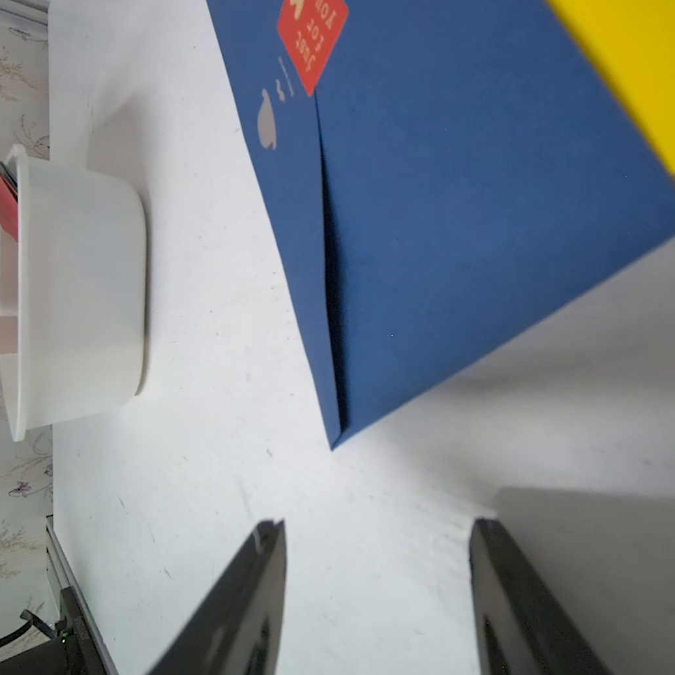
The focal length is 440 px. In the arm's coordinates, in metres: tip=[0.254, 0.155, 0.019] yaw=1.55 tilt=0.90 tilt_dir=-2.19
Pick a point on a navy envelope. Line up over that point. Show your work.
Navy envelope: pixel (464, 182)
Going straight down, the gripper lands at: (430, 515)
Error right in the image ≈ 0.015 m
Error up in the image ≈ 0.073 m
Image right, in the arm's axes = (cos(yaw), sin(yaw)) = (cos(1.55), sin(1.55)) = (0.021, 1.000)
Image up, in the arm's axes = (-sin(yaw), cos(yaw)) = (-1.000, 0.021)
Move = error right × image right + error up × image up = 0.015 × (0.021, 1.000) + 0.073 × (-1.000, 0.021) = (-0.073, 0.017) m
Goal = tip + move = (0.254, 0.155) + (-0.073, 0.017) = (0.181, 0.172) m
Distance to move = √((-0.073)² + 0.017²) = 0.075 m
Lined up before moving (within 0.02 m)? 0.075 ≥ 0.02, so no
